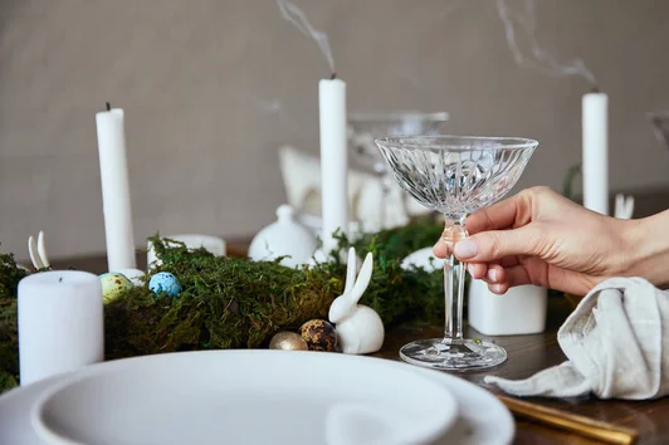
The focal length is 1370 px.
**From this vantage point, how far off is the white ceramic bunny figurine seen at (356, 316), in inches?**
approximately 38.5 inches

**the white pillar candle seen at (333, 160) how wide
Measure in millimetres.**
approximately 22 millimetres

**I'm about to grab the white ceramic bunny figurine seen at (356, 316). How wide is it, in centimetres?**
approximately 3.2 centimetres

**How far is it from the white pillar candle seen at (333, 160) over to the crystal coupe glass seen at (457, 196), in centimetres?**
approximately 20.3 centimetres

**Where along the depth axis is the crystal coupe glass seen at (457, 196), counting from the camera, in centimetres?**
approximately 97.8 centimetres

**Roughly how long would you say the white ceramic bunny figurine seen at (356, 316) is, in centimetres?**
approximately 7.5 centimetres

